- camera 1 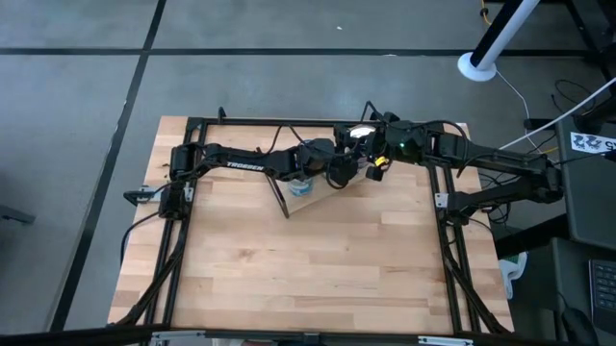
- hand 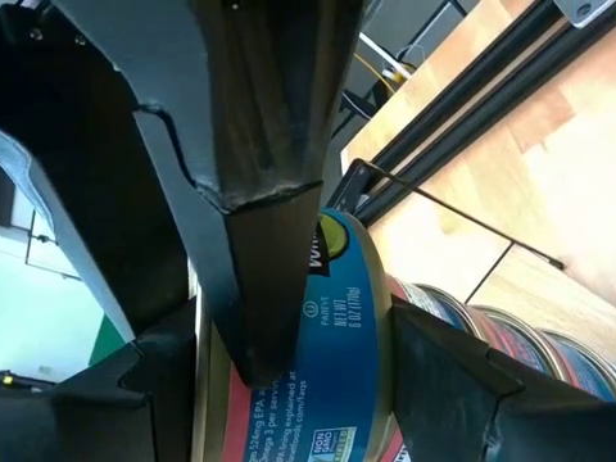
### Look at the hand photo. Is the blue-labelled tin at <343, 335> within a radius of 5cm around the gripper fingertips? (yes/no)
Yes.

